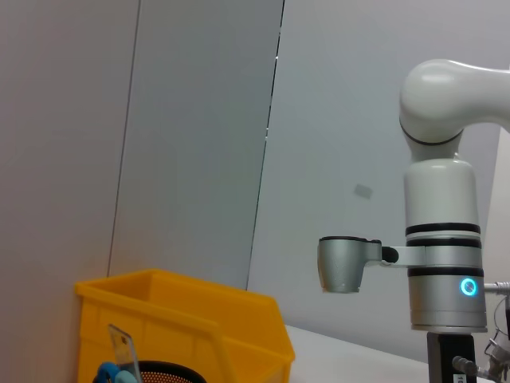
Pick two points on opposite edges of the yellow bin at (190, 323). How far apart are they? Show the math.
True size ≈ 23.0 cm
Opposite edges: (80, 326), (284, 326)
Apparent size = 284 − 80 = 204 px
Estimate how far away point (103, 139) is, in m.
0.549
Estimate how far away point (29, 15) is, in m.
0.444
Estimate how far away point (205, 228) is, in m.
0.781
